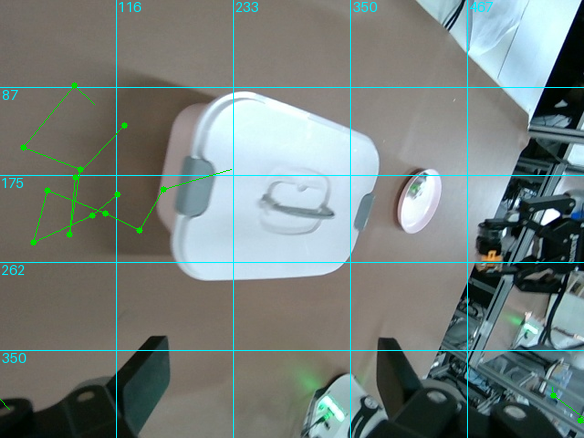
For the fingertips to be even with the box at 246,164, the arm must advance 273 millimeters.
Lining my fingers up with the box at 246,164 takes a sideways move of 48 millimeters left.
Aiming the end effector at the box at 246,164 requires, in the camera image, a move up.
